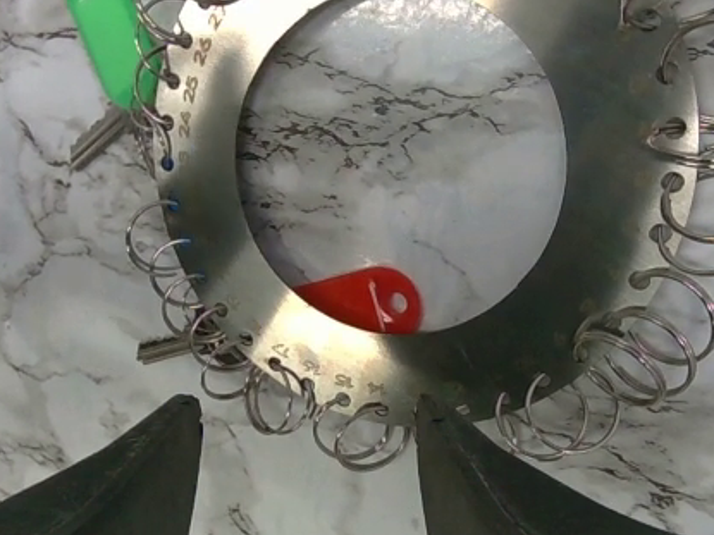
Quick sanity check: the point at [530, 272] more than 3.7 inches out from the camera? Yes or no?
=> yes
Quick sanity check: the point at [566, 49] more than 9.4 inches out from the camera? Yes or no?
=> no
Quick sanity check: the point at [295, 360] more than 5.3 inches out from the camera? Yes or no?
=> yes
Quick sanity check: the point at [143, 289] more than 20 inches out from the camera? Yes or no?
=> no
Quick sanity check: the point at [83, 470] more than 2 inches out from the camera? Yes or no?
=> yes
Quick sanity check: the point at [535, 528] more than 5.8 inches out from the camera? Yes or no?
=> no
